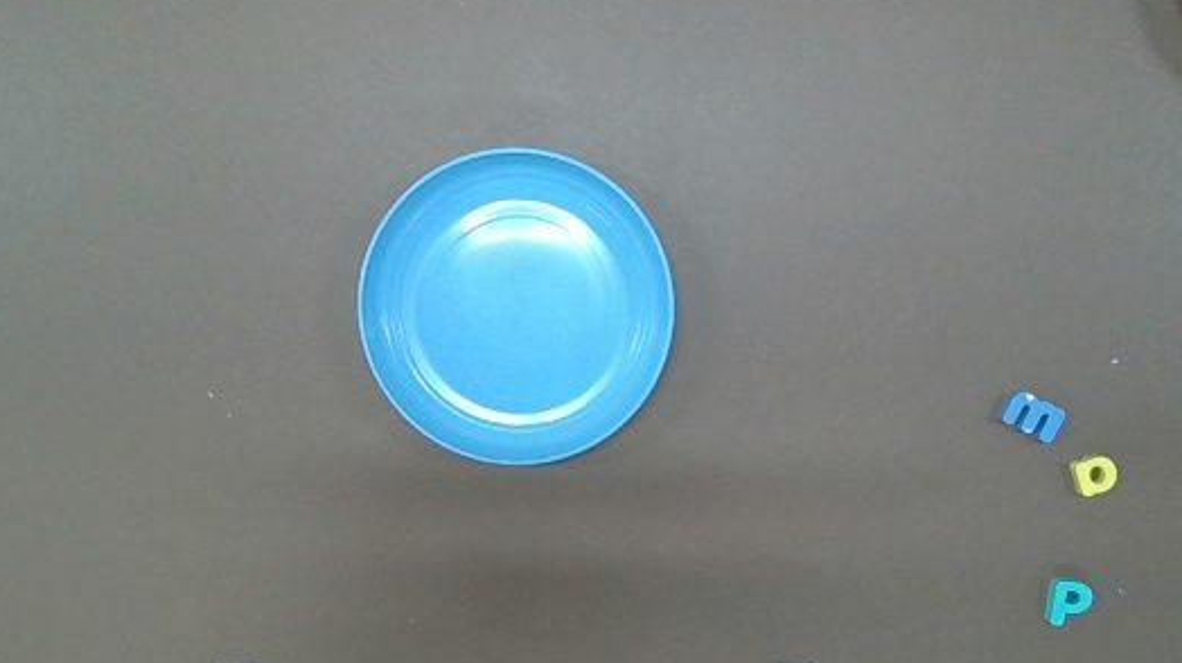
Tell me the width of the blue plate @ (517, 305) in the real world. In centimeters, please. 20.0 centimeters.
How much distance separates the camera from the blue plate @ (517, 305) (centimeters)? 56.3 centimeters.
